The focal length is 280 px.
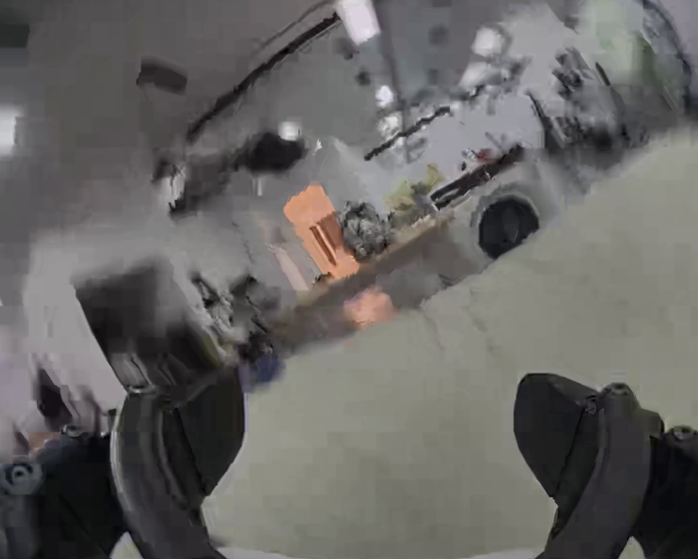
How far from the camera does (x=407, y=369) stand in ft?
1.929

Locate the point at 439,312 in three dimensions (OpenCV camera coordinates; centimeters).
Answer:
(27.3, 10.6, 82.4)

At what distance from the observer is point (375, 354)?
0.729 m

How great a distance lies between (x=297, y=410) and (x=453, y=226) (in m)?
1.140

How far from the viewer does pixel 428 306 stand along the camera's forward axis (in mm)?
931

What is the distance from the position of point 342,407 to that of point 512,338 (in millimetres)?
376

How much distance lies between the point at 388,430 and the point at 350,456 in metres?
0.077

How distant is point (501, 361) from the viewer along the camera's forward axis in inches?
18.24

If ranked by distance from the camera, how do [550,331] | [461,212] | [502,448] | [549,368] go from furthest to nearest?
1. [461,212]
2. [550,331]
3. [549,368]
4. [502,448]

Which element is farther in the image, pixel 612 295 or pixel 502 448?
pixel 612 295

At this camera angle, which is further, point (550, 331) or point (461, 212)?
point (461, 212)

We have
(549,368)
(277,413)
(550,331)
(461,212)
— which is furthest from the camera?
(461,212)

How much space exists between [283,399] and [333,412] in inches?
7.14

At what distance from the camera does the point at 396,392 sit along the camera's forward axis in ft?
1.718

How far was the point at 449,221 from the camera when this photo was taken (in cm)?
133.7

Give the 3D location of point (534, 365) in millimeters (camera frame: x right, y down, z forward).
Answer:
(319, 161, 408)

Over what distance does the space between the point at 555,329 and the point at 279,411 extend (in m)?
0.616

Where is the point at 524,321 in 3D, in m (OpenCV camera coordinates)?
(0.388, 0.106, 0.545)

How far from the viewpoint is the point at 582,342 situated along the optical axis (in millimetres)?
377

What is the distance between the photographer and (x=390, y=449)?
383 millimetres

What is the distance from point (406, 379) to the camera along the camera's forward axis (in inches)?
21.77

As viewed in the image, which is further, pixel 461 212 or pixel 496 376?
pixel 461 212

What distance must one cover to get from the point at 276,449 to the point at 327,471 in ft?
0.432
